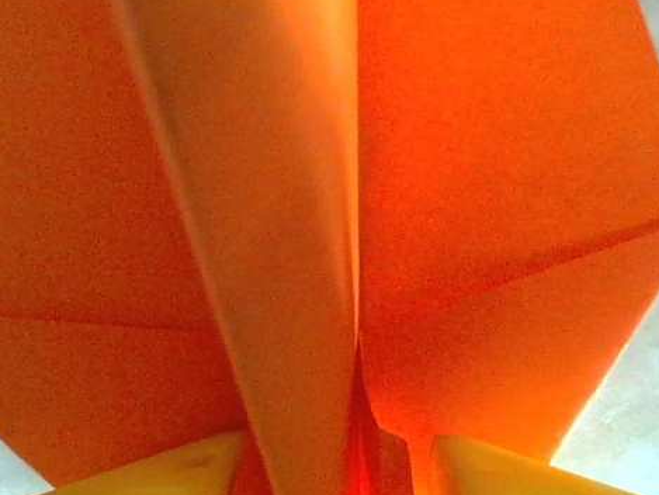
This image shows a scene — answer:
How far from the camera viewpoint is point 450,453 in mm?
79

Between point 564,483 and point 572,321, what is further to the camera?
point 572,321

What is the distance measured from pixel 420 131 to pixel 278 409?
47 mm

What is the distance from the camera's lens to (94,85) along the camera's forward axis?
0.083 m

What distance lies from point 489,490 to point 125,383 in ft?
0.195

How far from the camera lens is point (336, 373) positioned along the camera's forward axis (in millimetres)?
87

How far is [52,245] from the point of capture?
0.088m

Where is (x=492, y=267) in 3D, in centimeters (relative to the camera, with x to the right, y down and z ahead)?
(2.7, 0.3, 9.2)

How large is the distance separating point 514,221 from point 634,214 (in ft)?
0.070

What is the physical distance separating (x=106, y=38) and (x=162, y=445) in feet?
0.215

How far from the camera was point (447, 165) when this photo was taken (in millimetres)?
89

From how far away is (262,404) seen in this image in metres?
0.075

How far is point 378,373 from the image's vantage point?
3.70 inches

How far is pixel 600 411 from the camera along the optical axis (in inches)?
4.09

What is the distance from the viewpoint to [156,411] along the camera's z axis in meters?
0.093

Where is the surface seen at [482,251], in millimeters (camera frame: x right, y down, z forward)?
(26, 1, 92)

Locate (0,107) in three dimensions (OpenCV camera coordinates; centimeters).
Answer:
(-4.9, -2.1, 8.4)

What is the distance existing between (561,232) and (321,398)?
0.048 metres

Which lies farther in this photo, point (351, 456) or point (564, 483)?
point (351, 456)
